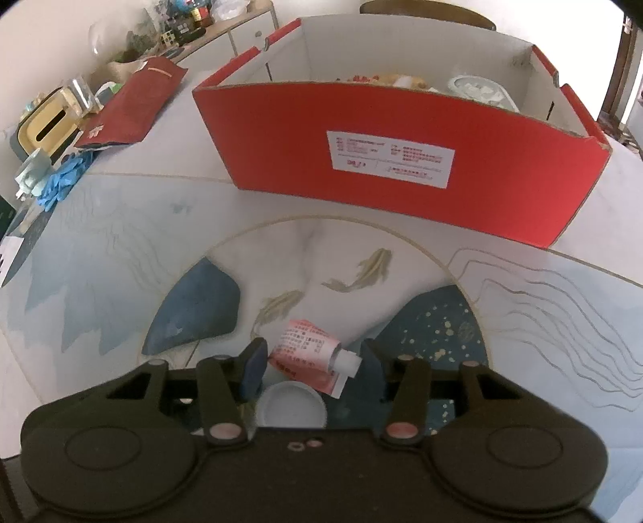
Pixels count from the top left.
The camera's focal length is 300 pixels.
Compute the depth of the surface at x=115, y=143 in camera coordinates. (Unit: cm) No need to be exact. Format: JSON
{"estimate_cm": 36}
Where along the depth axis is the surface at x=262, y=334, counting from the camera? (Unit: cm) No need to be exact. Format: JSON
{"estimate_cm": 19}
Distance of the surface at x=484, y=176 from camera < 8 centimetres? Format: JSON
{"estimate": false}
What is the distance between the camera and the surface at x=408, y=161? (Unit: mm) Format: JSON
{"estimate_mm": 168}
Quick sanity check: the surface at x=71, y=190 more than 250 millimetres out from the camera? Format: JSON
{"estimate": true}
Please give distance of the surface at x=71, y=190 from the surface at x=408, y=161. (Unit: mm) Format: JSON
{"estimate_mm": 498}
